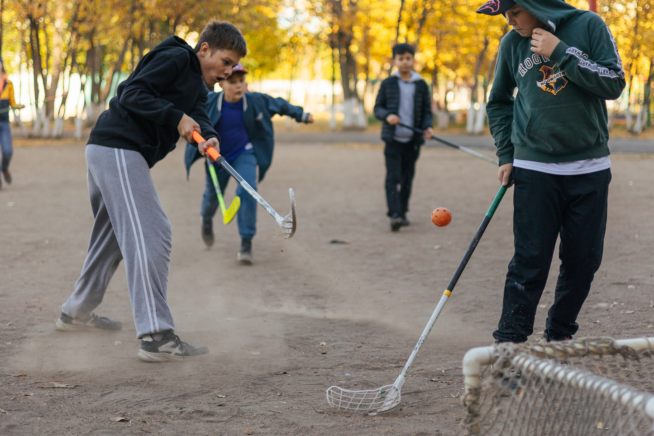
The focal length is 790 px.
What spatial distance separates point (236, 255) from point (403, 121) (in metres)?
2.58

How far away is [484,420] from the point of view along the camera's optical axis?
8.01ft

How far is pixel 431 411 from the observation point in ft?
11.8

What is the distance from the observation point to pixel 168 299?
583 centimetres

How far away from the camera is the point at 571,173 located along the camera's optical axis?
357 cm

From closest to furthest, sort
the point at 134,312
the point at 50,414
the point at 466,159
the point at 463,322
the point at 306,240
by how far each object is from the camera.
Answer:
the point at 50,414
the point at 134,312
the point at 463,322
the point at 306,240
the point at 466,159

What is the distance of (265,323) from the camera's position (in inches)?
206

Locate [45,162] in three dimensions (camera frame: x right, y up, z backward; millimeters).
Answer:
(-5980, 1175, -16779)

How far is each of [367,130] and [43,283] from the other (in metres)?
24.5

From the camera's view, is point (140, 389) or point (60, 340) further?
point (60, 340)

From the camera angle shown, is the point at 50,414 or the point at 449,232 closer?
the point at 50,414

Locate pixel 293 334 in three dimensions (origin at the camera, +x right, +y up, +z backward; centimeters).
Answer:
(-21, -73, -499)

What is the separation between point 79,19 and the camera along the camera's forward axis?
23899mm

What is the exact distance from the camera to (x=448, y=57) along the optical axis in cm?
3653

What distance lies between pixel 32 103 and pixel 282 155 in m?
9.92

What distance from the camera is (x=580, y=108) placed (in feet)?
11.5

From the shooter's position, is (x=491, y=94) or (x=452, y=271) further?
(x=452, y=271)

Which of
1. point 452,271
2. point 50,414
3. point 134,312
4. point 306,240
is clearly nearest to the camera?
point 50,414

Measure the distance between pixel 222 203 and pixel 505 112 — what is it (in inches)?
147

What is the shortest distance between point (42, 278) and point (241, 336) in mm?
2350

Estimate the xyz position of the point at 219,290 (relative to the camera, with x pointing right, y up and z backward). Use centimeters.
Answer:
(-84, -57, -622)

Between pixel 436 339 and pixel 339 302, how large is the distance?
1.21 metres

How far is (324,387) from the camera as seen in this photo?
3982mm
